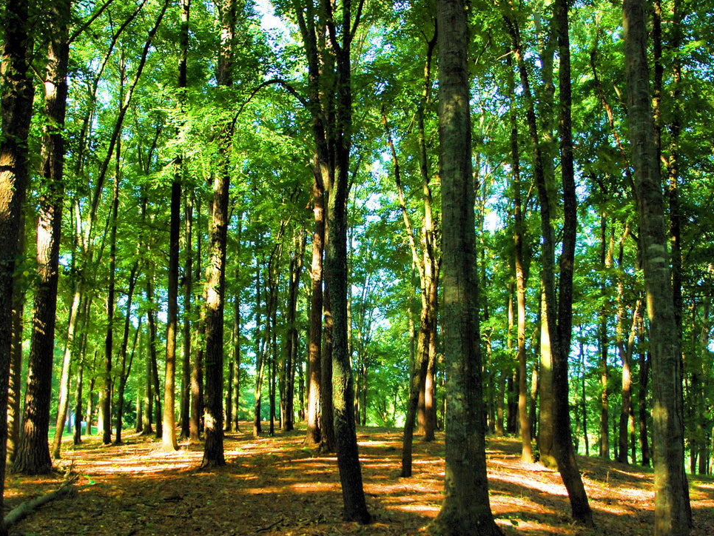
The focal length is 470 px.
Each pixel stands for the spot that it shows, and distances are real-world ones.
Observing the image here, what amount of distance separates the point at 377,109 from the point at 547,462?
1080cm

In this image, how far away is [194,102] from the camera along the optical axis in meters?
10.6

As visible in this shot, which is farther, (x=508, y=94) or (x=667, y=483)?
(x=508, y=94)

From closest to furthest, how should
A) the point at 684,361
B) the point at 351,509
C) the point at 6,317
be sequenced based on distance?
the point at 6,317 → the point at 351,509 → the point at 684,361

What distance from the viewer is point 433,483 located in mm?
9591

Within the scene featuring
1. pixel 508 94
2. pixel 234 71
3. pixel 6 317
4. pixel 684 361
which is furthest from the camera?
pixel 684 361

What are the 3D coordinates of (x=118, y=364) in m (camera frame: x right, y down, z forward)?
(-13.91, 5.64, 27.13)

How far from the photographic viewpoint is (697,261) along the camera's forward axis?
40.5 feet

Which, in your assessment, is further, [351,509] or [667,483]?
[351,509]

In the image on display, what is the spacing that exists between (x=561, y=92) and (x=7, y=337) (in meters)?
9.60

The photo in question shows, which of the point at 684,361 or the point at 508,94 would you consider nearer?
the point at 508,94

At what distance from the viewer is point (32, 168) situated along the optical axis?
29.3ft

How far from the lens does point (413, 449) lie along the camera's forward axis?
14143mm

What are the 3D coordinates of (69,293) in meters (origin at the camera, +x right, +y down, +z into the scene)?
(-9.55, 0.85, 15.46)

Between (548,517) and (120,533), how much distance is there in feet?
22.7

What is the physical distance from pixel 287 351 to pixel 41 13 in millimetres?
17107

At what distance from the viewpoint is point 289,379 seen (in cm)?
2168

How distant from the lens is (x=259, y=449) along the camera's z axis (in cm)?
1420

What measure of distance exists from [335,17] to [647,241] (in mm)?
8672

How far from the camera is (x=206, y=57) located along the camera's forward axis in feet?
39.8

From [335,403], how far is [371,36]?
47.5ft

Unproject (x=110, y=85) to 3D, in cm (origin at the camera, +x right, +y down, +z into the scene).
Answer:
(-1001, -741, 1892)

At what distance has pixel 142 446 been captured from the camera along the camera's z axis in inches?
636
